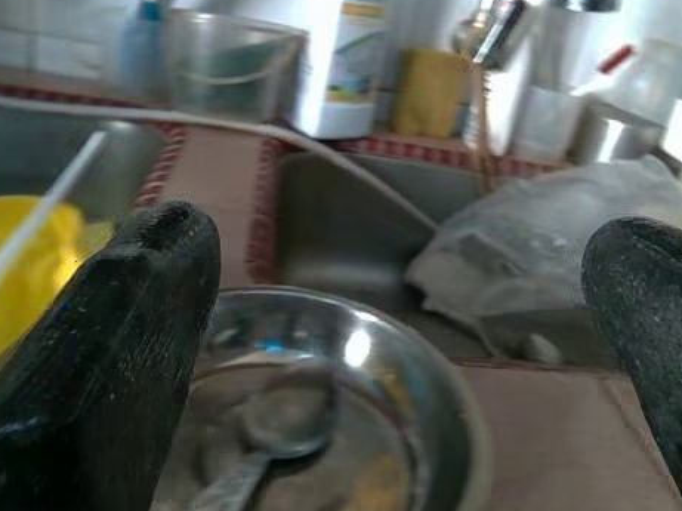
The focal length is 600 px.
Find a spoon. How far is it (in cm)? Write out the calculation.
Location: (287, 421)
Opposite edges: (187, 510), (334, 378)
Size in the image = sqrt((334 - 187)**2 + (510 - 378)**2) = 198 px
Physical size ~ 7.5 cm
Depth = focal length * physical size / size in the image = 600 * 7.5 / 198 = 22.7 cm
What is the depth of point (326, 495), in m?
0.210
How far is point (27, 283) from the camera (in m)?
0.214
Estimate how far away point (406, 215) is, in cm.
59.9
